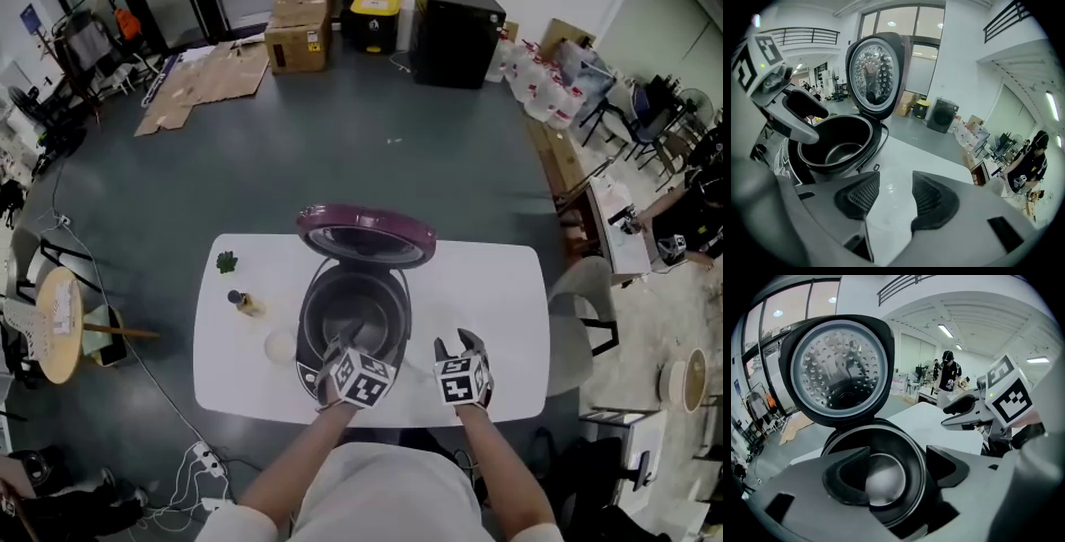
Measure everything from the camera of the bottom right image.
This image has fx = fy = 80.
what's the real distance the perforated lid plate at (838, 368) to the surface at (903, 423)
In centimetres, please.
Approx. 45.0 centimetres.
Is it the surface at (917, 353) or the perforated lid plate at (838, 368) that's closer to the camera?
The perforated lid plate at (838, 368).
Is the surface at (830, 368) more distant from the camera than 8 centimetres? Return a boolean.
True
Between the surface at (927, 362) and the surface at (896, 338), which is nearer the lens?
The surface at (896, 338).
